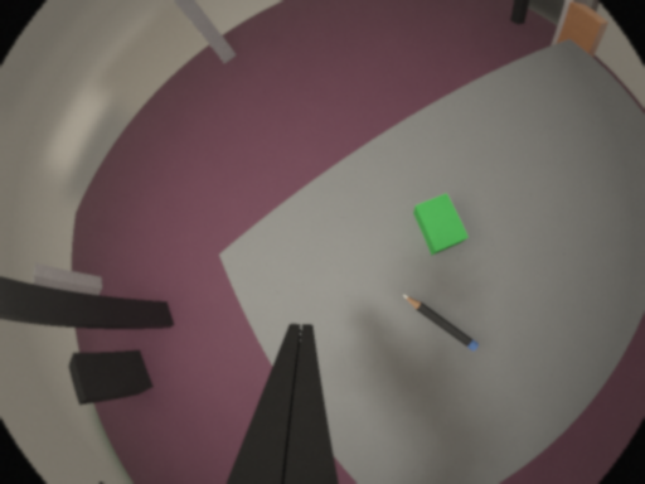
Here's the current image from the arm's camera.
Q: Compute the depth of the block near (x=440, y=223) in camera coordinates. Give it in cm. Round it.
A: about 20 cm
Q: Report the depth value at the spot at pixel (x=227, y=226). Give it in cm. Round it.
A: about 126 cm
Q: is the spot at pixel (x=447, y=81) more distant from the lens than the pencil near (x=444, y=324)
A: yes
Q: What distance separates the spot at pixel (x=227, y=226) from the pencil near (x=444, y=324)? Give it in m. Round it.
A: about 1.28 m
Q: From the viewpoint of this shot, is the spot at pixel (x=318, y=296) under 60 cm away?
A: yes
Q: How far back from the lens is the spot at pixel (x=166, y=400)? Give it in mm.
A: about 1133 mm
